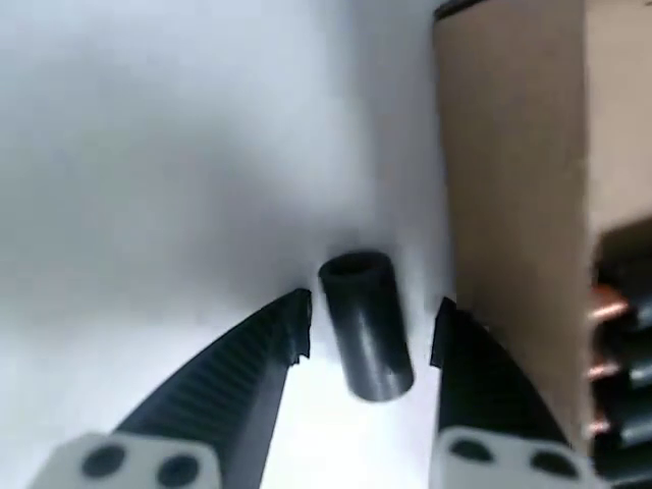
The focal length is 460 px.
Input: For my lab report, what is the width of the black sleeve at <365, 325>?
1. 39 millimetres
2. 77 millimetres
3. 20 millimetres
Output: 3.
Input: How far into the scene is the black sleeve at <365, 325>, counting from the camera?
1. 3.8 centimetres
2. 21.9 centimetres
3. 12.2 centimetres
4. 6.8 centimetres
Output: 3.
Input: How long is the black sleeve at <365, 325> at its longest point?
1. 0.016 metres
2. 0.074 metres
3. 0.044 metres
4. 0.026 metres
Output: 3.
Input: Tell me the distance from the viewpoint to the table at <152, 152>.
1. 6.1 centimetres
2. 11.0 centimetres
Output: 2.
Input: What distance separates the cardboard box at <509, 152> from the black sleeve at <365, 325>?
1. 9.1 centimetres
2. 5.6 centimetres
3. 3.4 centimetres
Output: 2.
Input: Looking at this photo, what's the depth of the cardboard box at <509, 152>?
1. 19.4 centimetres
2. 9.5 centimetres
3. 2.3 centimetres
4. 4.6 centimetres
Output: 2.
